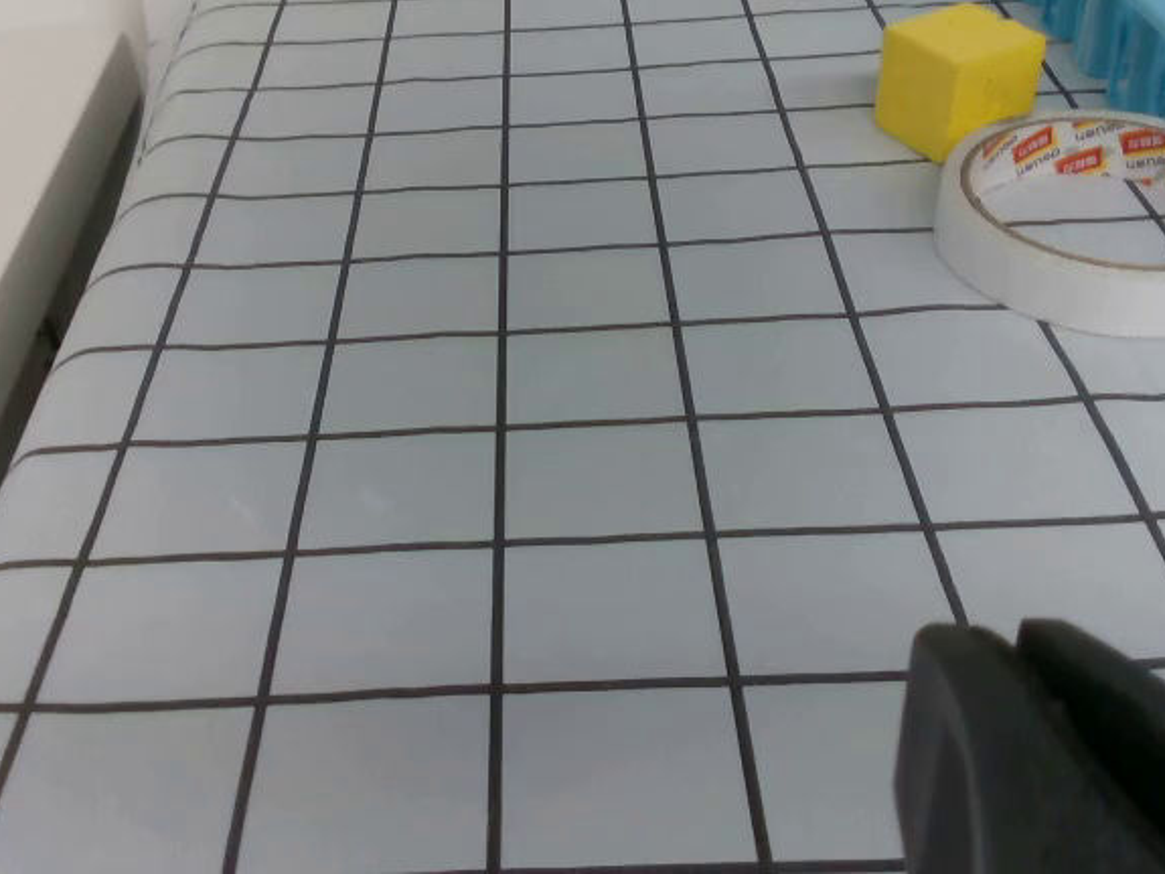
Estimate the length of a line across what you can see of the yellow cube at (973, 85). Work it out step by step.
Physical size ≈ 5.1 cm
Endpoints: (880, 74), (1035, 93)
Size in the image = √((1035 - 880)² + (93 - 74)²) = 156 px
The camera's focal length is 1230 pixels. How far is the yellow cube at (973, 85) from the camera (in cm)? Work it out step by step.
Distance = focal length · physical size / size in the image = 1230 · 5.1 / 156 = 40.2 cm
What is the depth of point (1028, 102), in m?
0.421
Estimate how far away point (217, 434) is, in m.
0.337
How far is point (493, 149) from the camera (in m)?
0.455
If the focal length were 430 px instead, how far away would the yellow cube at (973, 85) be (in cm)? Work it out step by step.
Distance = focal length · physical size / size in the image = 430 · 5.1 / 156 = 14.1 cm
